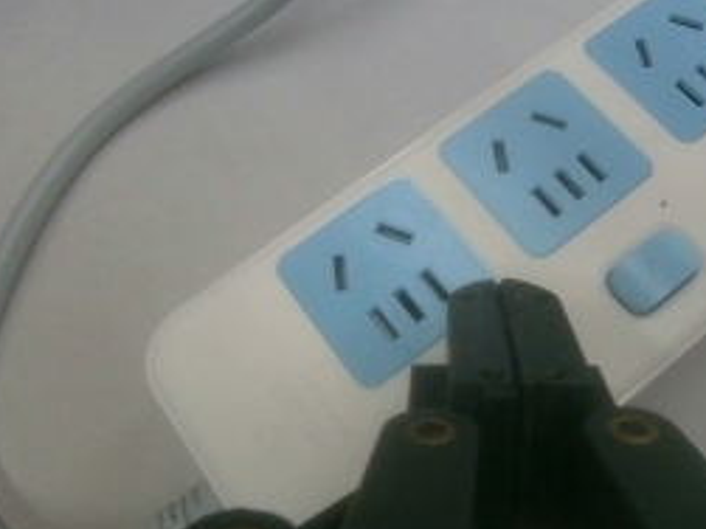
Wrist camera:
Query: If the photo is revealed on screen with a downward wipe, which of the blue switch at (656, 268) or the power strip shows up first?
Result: the power strip
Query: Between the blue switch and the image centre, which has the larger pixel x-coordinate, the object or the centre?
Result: the object
